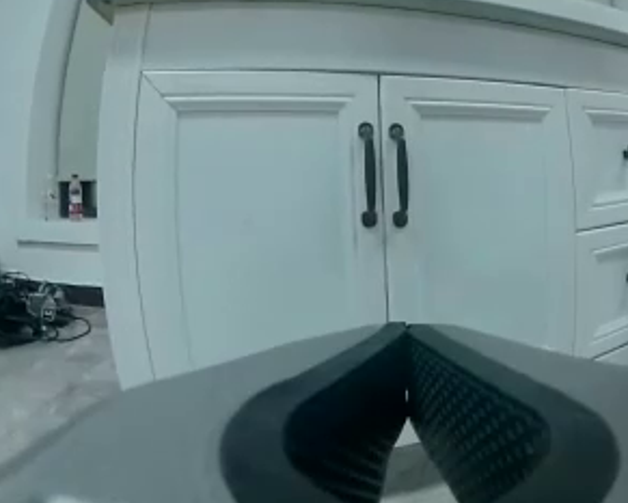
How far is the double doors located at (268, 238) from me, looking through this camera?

Its depth is about 37.5 cm.

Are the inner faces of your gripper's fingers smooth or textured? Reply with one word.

Textured

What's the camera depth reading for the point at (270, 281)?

38.3 cm or so.

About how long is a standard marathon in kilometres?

About 42 kilometres

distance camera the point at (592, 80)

Depth: 33.4 cm.

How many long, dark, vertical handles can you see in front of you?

Two handles

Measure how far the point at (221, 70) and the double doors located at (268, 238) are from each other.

They're about 19.9 cm apart.

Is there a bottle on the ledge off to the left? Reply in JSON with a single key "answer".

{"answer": "yes"}

